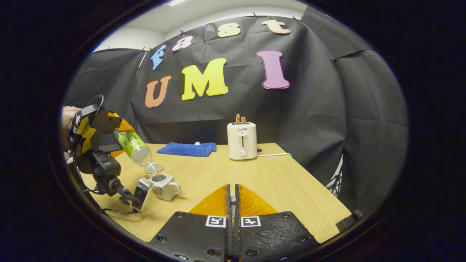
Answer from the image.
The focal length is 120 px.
Operator: Report the depth value at the white toaster at (241, 134). I need it in cm.
Robot: about 48.7 cm
Operator: What distance is there between the blue cloth at (182, 149) and the white toaster at (241, 134)? I need it in cm.
Robot: about 38.7 cm
Operator: What does the white toaster at (241, 134) measure across? I need it in cm.
Robot: about 12.2 cm
Operator: Please report the distance between the lens and the blue cloth at (182, 149). I need it in cm.
Robot: about 66.3 cm
